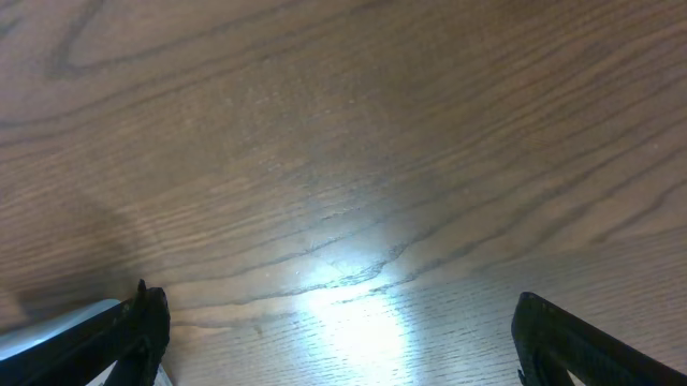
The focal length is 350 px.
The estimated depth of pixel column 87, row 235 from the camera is 29 cm.
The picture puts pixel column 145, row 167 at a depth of 27 cm.
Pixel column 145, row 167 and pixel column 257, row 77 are 11 cm apart.
